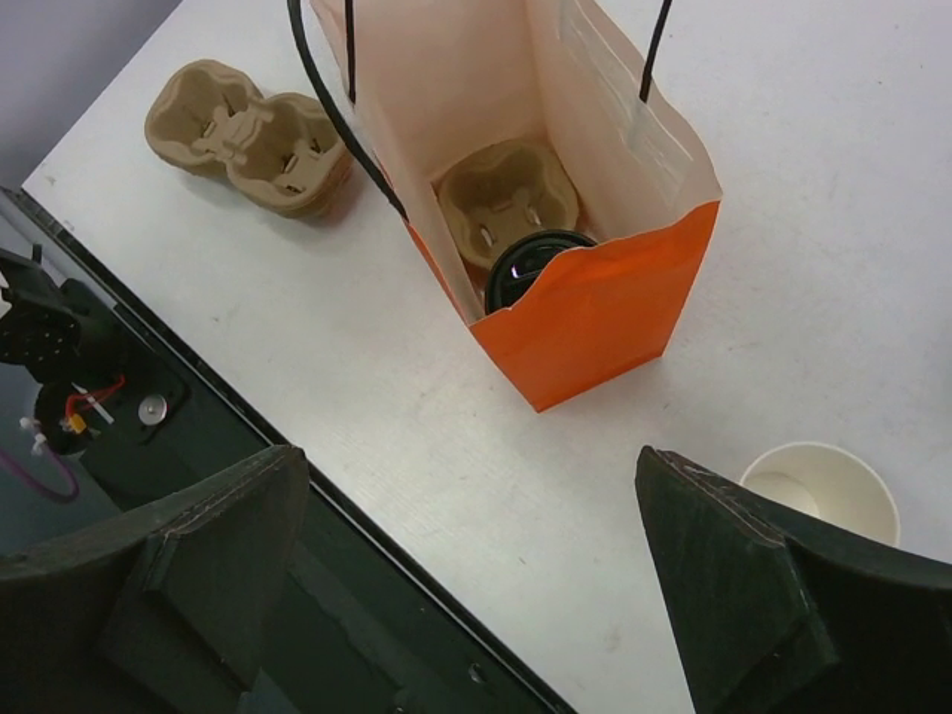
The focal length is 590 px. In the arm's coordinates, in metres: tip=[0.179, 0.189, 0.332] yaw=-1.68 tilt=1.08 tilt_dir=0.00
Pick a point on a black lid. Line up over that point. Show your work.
Black lid: at (516, 268)
Where the gripper would land: (548, 460)
Offset right in the picture ~ -0.010 m
Offset up in the picture ~ 0.118 m
Picture right, in the arm's axes = (cos(yaw), sin(yaw)) = (cos(-1.68), sin(-1.68)) = (-0.109, -0.994)
Picture up, in the arm's axes = (-sin(yaw), cos(yaw)) = (0.994, -0.109)
Move = offset right * picture right + offset up * picture up = -0.010 * (-0.109, -0.994) + 0.118 * (0.994, -0.109) = (0.118, -0.003) m
Target = tip + move = (0.179, 0.189) + (0.118, -0.003) = (0.297, 0.186) m
Distance to move = sqrt(0.118**2 + (-0.003)**2) = 0.118 m
Already lined up (within 0.02 m)? 0.118 >= 0.02, so no
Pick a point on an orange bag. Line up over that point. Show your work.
Orange bag: at (461, 78)
Where the gripper would land: (548, 460)
Offset right in the picture ~ -0.044 m
Offset up in the picture ~ 0.254 m
Picture right, in the arm's axes = (cos(yaw), sin(yaw)) = (cos(-1.68), sin(-1.68)) = (-0.109, -0.994)
Picture up, in the arm's axes = (-sin(yaw), cos(yaw)) = (0.994, -0.109)
Move = offset right * picture right + offset up * picture up = -0.044 * (-0.109, -0.994) + 0.254 * (0.994, -0.109) = (0.257, 0.016) m
Target = tip + move = (0.179, 0.189) + (0.257, 0.016) = (0.436, 0.205) m
Distance to move = sqrt(0.257**2 + 0.016**2) = 0.257 m
Already lined up (within 0.02 m)? 0.257 >= 0.02, so no
